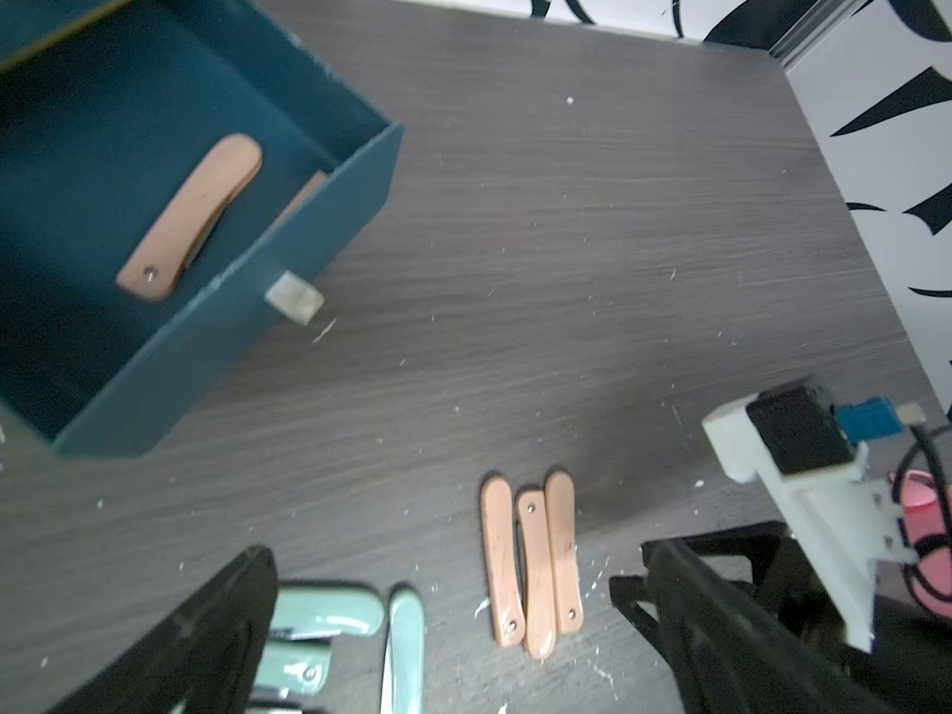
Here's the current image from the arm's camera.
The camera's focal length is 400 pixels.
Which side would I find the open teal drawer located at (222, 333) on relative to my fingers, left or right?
Left
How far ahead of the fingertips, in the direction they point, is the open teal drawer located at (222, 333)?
96 mm
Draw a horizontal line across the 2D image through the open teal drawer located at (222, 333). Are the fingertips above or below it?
Below
